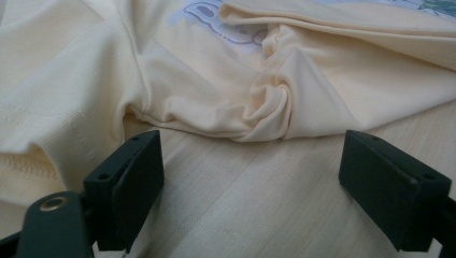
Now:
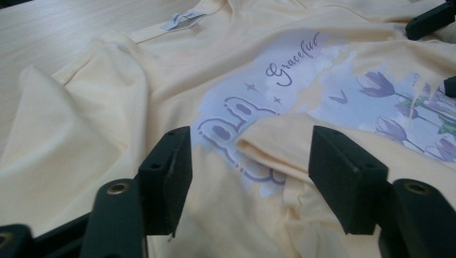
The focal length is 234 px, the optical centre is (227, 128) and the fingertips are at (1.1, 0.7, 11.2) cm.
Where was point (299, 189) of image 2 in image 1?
[276, 32]
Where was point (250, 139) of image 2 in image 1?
[233, 3]
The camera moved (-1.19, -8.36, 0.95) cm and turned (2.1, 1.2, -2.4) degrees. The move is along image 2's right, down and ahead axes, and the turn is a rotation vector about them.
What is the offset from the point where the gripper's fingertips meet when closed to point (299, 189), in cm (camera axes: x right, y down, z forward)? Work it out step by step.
Match in image 1: (276, 32)
Lens distortion: small
With the camera's turn undone = (276, 32) rotated by (-2.1, -1.2, 2.4) degrees = (274, 44)
Shift in y = 44 - 189 = -145 px
Pixels from centre = 44 - 128 = -84 px
Depth = (focal length * move down - pixels from centre * move ahead) / shift = (234 * (-8.36) - (-84) * 0.95) / (-145) = (-1956.24 - (-79.8)) / (-145) = -1876.44 / (-145) = 12.9 cm
Right of the camera = (x - centre x) * depth / focal length = (299 - 227) * 12.9 / 234 = 4.0 cm
Down from the camera = (y - centre y) * depth / focal length = (189 - 128) * 12.9 / 234 = 3.4 cm
Offset = (right, down, depth) - fingertips = (4.0, 3.4, 12.9) - (1.1, 0.7, 11.2) = (2.9, 2.7, 1.7) cm
Between the fingers? no
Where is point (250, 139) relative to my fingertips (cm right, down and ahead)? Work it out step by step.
Match in image 1: (233, 3)
Lens distortion: small
With the camera's turn undone = (233, 3) rotated by (-2.1, -1.2, 2.4) degrees = (233, 14)
Shift in y = 14 - 139 = -125 px
Pixels from centre = 14 - 128 = -114 px
Depth = (focal length * move down - pixels from centre * move ahead) / shift = (234 * (-8.36) - (-114) * 0.95) / (-125) = (-1956.24 - (-108.3)) / (-125) = -1847.94 / (-125) = 14.8 cm
Right of the camera = (x - centre x) * depth / focal length = (250 - 227) * 14.8 / 234 = 1.5 cm
Down from the camera = (y - centre y) * depth / focal length = (139 - 128) * 14.8 / 234 = 0.7 cm
Offset = (right, down, depth) - fingertips = (1.5, 0.7, 14.8) - (1.1, 0.7, 11.2) = (0.4, 0.0, 3.6) cm
Between the fingers? no
